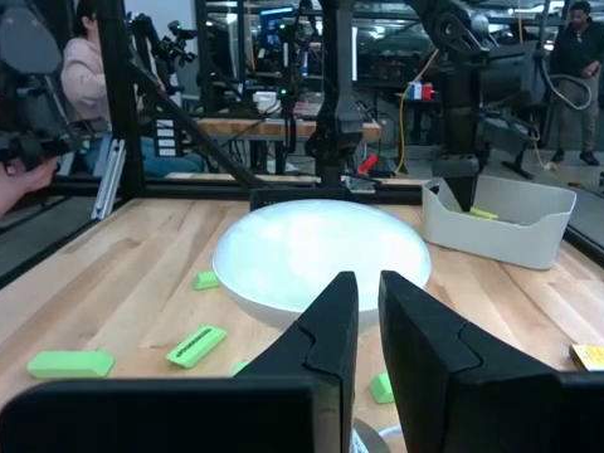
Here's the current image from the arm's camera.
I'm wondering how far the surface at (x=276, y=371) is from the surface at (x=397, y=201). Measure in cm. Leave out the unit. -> 72.5
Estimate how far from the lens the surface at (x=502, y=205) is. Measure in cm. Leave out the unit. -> 62.0
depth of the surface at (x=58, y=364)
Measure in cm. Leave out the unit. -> 34.3
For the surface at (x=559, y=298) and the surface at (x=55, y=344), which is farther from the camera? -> surface at (x=559, y=298)
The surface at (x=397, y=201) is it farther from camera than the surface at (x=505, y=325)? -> yes
